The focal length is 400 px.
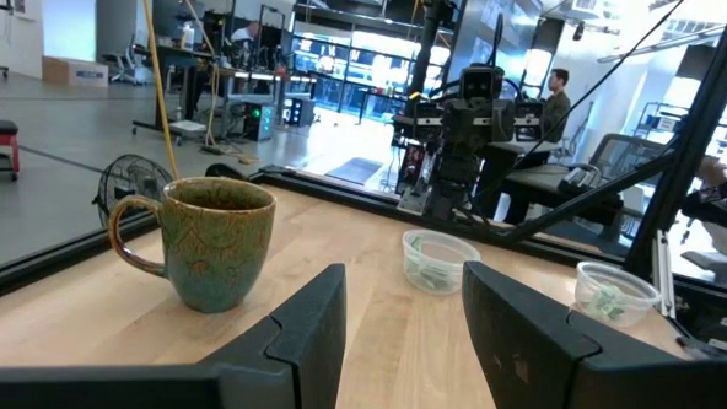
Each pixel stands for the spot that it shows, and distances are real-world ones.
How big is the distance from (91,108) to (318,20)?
3.192 m

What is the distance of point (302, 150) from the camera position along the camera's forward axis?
4.911 m

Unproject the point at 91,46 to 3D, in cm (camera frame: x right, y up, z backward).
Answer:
(-409.1, 238.2, -594.5)

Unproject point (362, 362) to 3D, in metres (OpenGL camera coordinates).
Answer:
(-0.001, -0.147, -0.369)

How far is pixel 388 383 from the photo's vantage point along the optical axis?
0.349 metres

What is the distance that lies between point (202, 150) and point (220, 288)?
4.404 m

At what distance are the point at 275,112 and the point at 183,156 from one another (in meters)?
1.764

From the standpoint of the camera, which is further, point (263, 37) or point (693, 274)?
point (263, 37)

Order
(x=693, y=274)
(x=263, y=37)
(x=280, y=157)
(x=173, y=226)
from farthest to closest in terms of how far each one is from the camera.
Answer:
(x=263, y=37) → (x=280, y=157) → (x=693, y=274) → (x=173, y=226)

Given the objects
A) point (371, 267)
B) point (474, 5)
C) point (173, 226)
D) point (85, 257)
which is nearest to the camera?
point (173, 226)

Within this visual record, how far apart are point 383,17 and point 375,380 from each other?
5472 mm

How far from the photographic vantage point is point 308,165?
4.333 m

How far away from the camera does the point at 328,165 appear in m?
4.491

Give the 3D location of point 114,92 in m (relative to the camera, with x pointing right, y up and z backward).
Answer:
(-3.751, 1.685, -5.968)

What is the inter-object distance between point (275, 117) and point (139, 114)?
69.81 inches

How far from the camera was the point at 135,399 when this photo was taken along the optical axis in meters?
0.036

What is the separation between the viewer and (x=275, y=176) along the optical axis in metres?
0.837

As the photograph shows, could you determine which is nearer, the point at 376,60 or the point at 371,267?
the point at 371,267

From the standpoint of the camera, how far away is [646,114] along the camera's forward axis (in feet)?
15.166

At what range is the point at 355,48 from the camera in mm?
5312

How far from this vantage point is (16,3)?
531.3 cm

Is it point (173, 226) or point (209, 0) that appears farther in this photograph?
point (209, 0)

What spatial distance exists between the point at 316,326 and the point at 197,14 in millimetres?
5072
